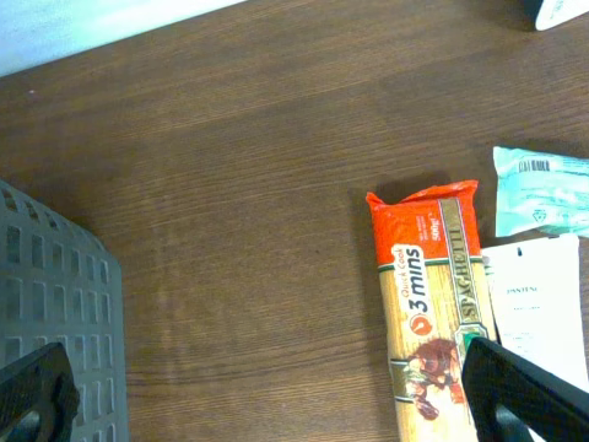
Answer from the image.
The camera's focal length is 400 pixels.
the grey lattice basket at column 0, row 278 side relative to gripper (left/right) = Left
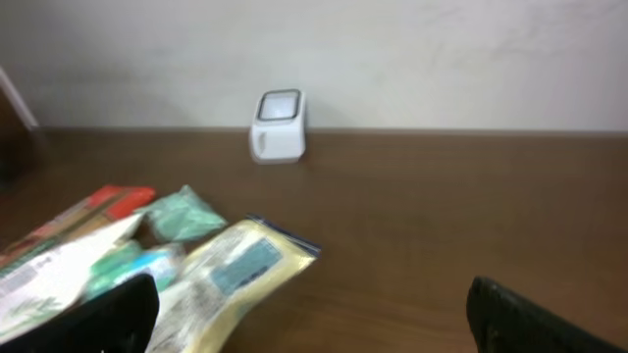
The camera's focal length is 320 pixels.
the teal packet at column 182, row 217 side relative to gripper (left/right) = Left
